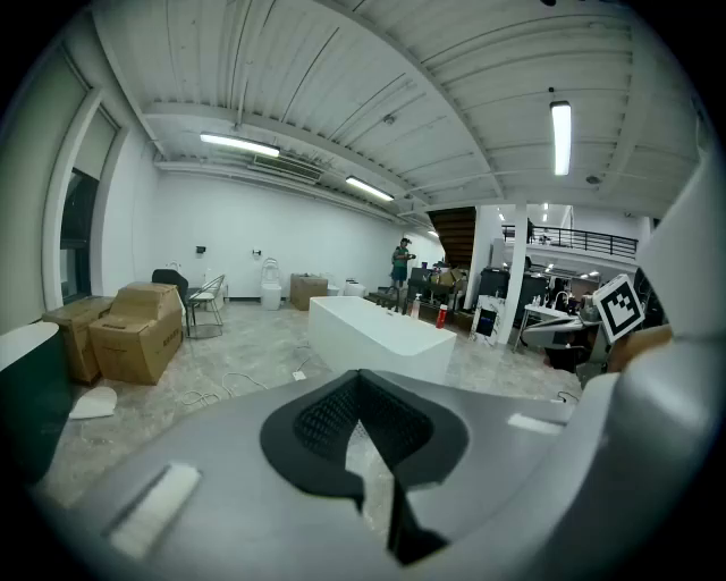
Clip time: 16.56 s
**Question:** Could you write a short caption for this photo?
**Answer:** A fisheye view from a gripper looks across a bright, white-walled workspace with a white table, cardboard boxes and a person standing in the background.

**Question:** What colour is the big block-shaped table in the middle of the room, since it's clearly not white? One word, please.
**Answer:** White

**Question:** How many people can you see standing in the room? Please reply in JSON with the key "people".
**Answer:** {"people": 1}

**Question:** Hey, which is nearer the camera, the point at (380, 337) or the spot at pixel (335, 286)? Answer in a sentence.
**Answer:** The point at (380, 337) is closer.

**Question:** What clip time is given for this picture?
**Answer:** The clip time given is 16.56 s.

